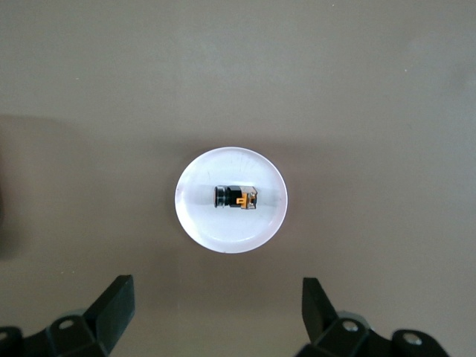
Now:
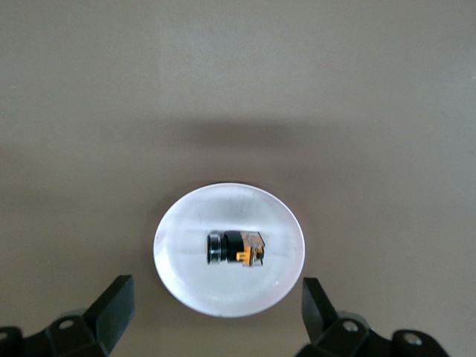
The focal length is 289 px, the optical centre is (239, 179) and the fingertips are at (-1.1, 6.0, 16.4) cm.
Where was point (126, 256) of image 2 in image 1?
[153, 206]
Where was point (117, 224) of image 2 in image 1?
[147, 181]
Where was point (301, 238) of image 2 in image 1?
[285, 190]
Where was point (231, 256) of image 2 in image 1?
[232, 201]
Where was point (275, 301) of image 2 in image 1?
[266, 240]
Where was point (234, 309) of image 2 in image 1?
[235, 247]
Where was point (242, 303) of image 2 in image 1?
[241, 243]
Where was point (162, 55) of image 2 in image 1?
[183, 55]
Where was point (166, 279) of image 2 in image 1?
[184, 223]
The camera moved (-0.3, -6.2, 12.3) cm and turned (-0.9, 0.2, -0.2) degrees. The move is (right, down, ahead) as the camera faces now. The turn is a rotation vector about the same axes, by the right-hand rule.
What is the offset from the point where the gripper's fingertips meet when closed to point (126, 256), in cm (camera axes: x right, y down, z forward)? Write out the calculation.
Match in image 1: (153, 206)
Lens distortion: small
Without the rotation = (153, 206) rotated by (0.9, -0.2, 0.2) degrees = (152, 201)
Disparity in y = 201 - 256 = -55 px
Pixels from centre = 201 - 179 = 22 px
Depth = (focal length × move down - pixels from centre × move ahead) / disparity = (289 × (-6.2) - 22 × 12.3) / (-55) = (-1791.8 - 270.6) / (-55) = -2062.4 / (-55) = 37.5 cm
Right of the camera ≈ -14.9 cm
Down from the camera ≈ 10.0 cm
Offset = (right, down, depth) - fingertips = (-14.9, 10.0, 37.5) - (-1.1, 6.0, 16.4) = (-13.8, 4.0, 21.1) cm
Would closing now pinch that exact spot? no
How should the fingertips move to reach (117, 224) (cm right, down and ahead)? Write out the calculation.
Match in image 1: (147, 181)
Lens distortion: small
Without the rotation = (147, 181) rotated by (0.9, -0.2, 0.2) degrees = (146, 176)
Disparity in y = 176 - 224 = -48 px
Pixels from centre = 176 - 179 = -3 px
Depth = (focal length × move down - pixels from centre × move ahead) / disparity = (289 × (-6.2) - (-3) × 12.3) / (-48) = (-1791.8 - (-36.9)) / (-48) = -1754.9 / (-48) = 36.6 cm
Right of the camera = (x - centre x) × depth / focal length = (117 - 239) × 36.6 / 289 = -15.5 cm
Down from the camera = (y - centre y) × depth / focal length = (224 - 179) × 36.6 / 289 = 5.7 cm
Offset = (right, down, depth) - fingertips = (-15.5, 5.7, 36.6) - (-1.1, 6.0, 16.4) = (-14.4, -0.3, 20.2) cm
Would closing now pinch that exact spot? no
